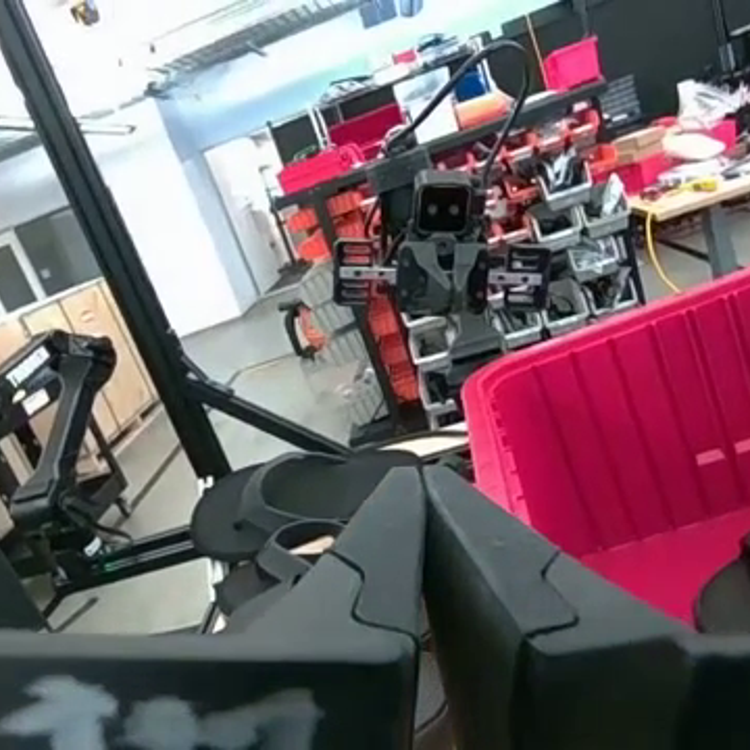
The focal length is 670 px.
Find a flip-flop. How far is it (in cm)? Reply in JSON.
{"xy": [313, 486], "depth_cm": 77.9}
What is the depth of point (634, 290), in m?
2.257
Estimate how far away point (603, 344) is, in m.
0.538
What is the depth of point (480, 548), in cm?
7.4
